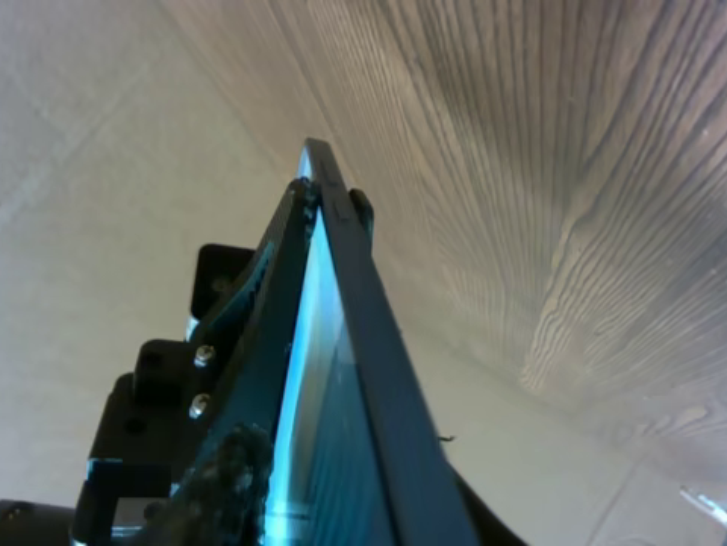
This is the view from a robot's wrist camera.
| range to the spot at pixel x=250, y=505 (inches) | 3.4 |
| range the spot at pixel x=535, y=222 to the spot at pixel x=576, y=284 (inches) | 3.2 |
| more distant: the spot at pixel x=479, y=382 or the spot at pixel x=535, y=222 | spot at pixel x=479, y=382 |
